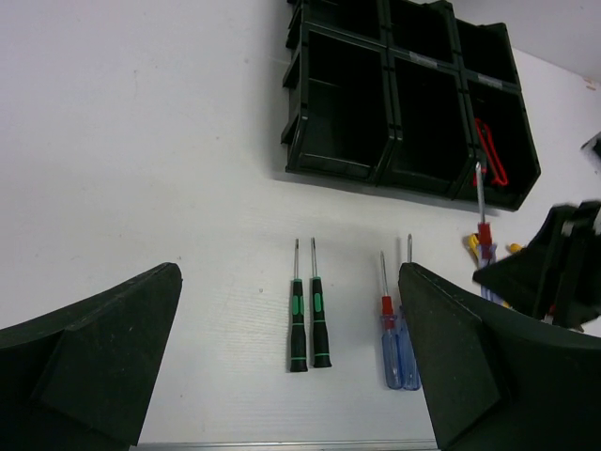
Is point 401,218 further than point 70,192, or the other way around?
point 401,218

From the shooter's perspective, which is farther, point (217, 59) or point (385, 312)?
point (217, 59)

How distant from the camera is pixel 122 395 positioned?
0.103 m

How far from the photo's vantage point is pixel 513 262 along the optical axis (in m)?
0.323

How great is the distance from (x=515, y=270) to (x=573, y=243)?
65 millimetres

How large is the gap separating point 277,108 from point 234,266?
219 millimetres

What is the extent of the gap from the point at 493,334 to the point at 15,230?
0.396m

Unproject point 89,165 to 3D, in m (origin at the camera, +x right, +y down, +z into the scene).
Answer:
(-0.219, -0.066, 0.373)

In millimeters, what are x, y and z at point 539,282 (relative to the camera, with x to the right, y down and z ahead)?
(197, 43, 302)

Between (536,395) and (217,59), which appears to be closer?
(536,395)

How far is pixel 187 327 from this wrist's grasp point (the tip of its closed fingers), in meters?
0.246

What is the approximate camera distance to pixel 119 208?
370 millimetres

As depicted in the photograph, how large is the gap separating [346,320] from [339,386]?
0.231 ft

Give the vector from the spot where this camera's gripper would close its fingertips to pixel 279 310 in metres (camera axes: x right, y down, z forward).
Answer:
(-0.019, 0.070, 0.245)

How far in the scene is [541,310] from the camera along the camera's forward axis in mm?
293

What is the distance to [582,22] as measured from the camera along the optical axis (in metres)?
0.682

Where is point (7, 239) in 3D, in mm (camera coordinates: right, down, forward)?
(-266, 8, 327)

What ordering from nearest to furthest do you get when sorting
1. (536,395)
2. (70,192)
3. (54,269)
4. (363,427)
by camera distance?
1. (536,395)
2. (54,269)
3. (70,192)
4. (363,427)

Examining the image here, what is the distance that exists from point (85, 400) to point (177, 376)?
0.918ft

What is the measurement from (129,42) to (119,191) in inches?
7.63

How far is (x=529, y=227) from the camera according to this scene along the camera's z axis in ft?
1.892

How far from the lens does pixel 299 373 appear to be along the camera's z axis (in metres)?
0.381

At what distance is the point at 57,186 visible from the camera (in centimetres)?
35.6

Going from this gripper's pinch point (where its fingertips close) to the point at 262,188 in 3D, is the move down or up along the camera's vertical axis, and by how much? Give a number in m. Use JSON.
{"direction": "up", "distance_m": 0.066}

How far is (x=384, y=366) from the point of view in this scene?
41.6cm

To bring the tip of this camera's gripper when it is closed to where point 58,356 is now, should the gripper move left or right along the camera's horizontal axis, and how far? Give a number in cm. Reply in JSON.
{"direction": "left", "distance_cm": 4.6}

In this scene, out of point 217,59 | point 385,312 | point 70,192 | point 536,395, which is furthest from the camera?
point 217,59
